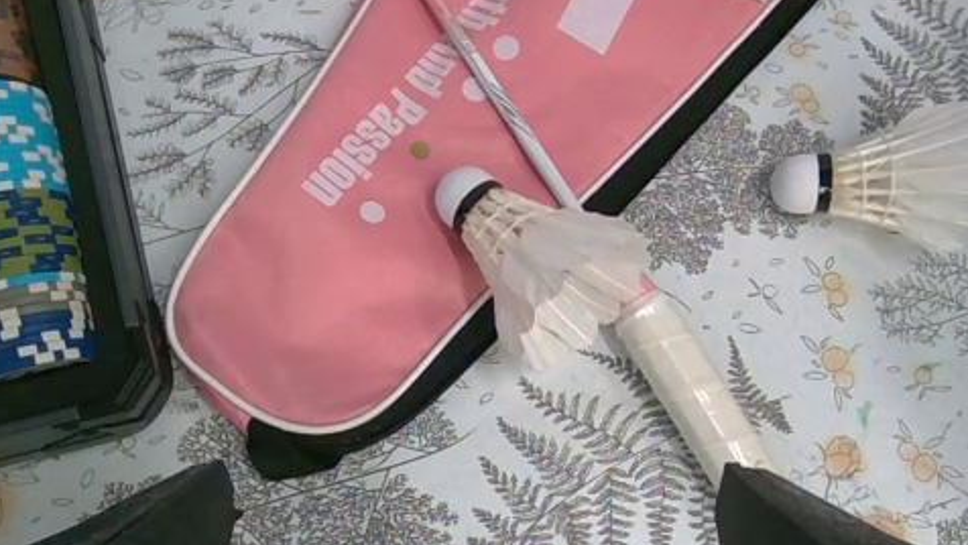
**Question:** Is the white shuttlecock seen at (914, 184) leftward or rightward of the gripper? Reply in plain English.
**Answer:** Right!

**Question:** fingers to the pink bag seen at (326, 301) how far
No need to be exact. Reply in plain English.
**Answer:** The pink bag seen at (326, 301) is 21 centimetres away.

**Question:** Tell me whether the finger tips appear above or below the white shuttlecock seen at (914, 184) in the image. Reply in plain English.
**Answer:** The finger tips appear below the white shuttlecock seen at (914, 184) in the image.

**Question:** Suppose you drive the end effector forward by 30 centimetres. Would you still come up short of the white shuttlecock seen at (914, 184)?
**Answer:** no

